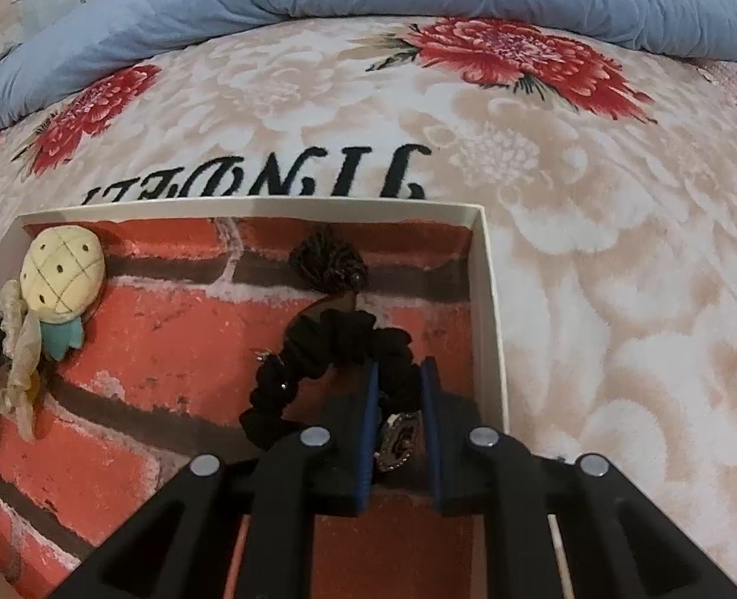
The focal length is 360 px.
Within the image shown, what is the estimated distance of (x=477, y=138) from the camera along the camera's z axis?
0.682 feet

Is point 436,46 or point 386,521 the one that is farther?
point 436,46

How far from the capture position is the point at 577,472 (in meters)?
0.06

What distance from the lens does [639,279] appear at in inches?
5.63

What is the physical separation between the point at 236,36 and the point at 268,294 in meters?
0.44

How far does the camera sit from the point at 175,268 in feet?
0.57

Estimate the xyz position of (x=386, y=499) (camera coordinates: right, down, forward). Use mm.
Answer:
(5, 72, 116)

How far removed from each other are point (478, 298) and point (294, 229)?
88mm

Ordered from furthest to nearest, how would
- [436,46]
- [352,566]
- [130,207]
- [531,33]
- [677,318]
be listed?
[531,33]
[436,46]
[130,207]
[677,318]
[352,566]

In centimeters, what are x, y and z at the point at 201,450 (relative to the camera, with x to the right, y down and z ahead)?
(-6.8, 6.2, 12.7)

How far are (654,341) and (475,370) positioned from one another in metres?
0.09

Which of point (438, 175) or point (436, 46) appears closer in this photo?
point (438, 175)

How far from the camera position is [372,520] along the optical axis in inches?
4.42

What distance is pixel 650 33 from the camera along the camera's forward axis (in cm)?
29.6

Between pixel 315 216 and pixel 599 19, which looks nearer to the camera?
pixel 315 216

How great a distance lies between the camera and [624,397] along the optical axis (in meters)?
0.12

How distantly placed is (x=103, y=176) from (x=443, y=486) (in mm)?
328

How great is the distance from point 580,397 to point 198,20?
1.985ft

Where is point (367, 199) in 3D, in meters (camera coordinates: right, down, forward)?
(-0.001, -0.042, 0.150)

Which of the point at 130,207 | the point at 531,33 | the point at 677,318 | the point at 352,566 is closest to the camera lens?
the point at 352,566

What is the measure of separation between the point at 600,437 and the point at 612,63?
17.12 inches

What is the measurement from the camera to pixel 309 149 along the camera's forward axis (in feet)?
0.71

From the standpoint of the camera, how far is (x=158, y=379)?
0.14 m
